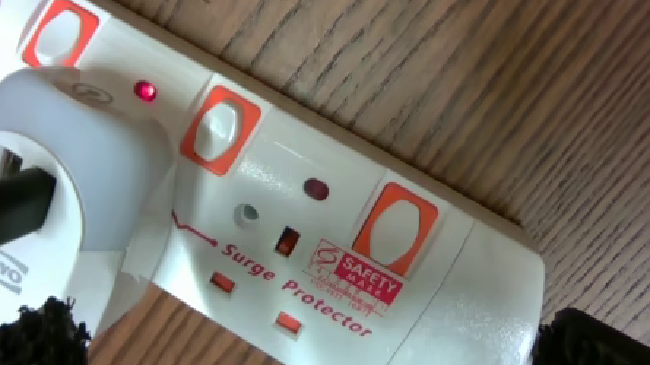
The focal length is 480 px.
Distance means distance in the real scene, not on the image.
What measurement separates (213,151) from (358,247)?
47 millimetres

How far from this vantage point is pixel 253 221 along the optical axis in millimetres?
130

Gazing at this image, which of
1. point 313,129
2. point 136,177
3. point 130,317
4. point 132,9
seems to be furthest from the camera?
point 130,317

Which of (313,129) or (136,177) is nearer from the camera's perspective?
(136,177)

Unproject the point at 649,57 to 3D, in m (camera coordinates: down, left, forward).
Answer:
(-0.033, -0.085, 0.123)

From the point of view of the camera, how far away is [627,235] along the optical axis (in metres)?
0.136

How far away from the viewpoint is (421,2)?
131mm

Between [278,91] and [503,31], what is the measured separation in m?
0.067

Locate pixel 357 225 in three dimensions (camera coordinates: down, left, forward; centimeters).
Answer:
(1.1, -0.8, 12.6)

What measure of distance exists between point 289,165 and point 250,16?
0.165 ft

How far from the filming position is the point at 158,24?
148 mm

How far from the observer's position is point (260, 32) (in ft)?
0.467

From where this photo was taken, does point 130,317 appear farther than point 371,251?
Yes

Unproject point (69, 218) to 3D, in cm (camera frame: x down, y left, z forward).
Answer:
(0.8, 5.5, 10.2)

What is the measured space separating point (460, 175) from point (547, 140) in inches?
1.01

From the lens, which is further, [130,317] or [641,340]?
[130,317]

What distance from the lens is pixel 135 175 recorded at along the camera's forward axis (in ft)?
0.351

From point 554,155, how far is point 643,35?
0.124 ft

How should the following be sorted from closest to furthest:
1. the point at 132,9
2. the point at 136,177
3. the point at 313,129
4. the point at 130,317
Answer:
the point at 136,177 < the point at 313,129 < the point at 132,9 < the point at 130,317

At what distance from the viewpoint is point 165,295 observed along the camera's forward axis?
175 mm

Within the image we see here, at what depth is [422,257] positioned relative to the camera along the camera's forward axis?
124 mm

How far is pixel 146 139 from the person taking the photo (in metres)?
0.110

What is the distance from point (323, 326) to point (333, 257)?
0.067 feet
